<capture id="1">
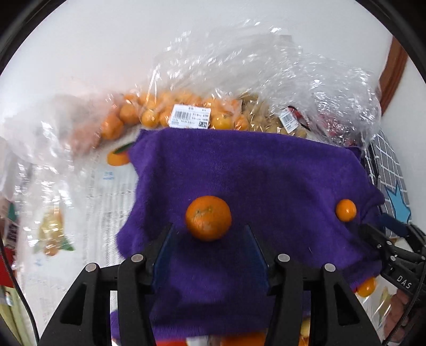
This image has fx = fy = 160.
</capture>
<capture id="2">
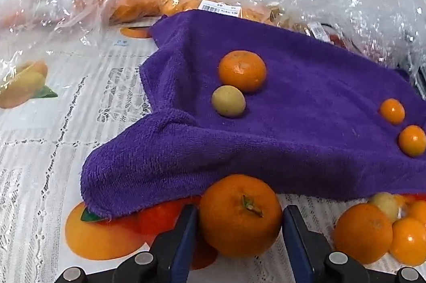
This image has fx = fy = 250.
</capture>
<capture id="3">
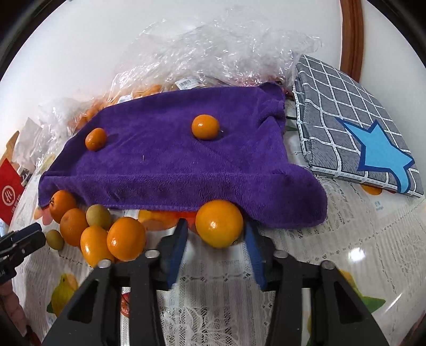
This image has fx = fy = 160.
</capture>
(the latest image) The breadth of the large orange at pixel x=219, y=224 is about 0.033 metres.
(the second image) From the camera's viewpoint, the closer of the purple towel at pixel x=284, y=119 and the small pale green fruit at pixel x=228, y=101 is the small pale green fruit.
